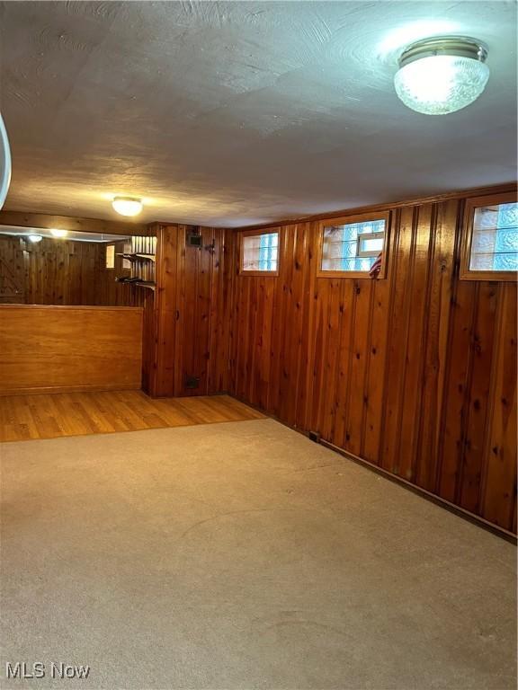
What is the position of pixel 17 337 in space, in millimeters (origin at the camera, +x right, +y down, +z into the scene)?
(-2712, -86, 5641)

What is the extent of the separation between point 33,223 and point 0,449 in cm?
244

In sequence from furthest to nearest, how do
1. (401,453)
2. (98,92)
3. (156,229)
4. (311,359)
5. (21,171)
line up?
1. (156,229)
2. (311,359)
3. (401,453)
4. (21,171)
5. (98,92)

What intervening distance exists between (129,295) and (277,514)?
482cm

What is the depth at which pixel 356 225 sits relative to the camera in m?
4.09

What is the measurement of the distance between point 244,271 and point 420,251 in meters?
2.69

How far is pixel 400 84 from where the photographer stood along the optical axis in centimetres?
137

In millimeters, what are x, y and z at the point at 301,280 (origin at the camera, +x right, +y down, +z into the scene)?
(400, -602, 4699)

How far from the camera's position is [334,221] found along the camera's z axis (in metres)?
4.25

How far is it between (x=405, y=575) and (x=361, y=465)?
1.48 m

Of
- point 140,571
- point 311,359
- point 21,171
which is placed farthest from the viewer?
point 311,359

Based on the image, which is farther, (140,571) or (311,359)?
(311,359)

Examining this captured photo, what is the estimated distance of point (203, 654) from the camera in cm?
189

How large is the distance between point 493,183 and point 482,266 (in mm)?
475

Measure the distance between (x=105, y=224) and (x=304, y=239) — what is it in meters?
2.33

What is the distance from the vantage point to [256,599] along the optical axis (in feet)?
7.32

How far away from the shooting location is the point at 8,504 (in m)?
3.01

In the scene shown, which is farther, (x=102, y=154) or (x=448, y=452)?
(x=448, y=452)

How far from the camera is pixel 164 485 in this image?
3.39 metres

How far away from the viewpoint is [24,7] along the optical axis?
1167mm

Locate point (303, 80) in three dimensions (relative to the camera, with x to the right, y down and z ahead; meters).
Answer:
(0.14, -0.80, 1.52)

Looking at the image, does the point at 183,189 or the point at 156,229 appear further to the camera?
the point at 156,229

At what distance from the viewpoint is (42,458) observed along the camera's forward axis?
3.76 m
